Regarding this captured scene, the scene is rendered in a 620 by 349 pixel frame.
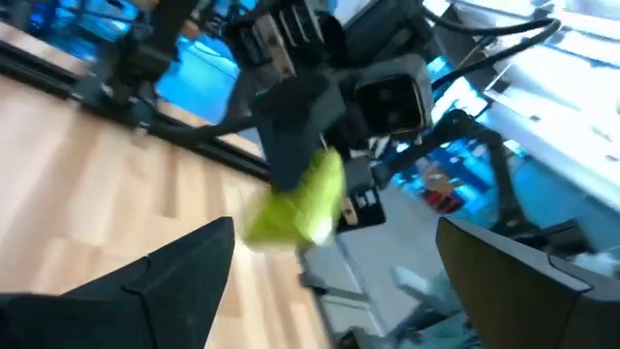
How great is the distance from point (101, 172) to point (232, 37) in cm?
36.9

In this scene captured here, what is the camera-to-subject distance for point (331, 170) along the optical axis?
0.161m

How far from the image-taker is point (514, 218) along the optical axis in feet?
2.329

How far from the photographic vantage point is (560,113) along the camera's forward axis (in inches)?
175.92

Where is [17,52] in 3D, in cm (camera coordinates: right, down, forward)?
(-48.3, -20.5, 51.1)

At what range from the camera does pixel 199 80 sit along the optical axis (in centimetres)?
327.8

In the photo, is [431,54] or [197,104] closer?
[431,54]

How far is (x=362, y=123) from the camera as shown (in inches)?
9.20

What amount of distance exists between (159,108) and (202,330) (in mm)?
710

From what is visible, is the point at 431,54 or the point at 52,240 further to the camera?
the point at 52,240

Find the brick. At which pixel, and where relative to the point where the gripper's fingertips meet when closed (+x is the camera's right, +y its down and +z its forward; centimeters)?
[301,203], offset (-1.5, -0.8, 3.1)

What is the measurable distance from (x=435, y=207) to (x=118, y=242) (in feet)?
17.875

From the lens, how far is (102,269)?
34.0 centimetres

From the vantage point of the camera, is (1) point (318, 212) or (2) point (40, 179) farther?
(2) point (40, 179)

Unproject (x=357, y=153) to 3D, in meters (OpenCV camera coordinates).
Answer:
(0.035, -0.018, 0.243)

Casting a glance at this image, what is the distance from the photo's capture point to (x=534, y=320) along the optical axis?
67 millimetres

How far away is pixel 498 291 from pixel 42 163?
0.508m

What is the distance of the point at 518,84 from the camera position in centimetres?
482.7
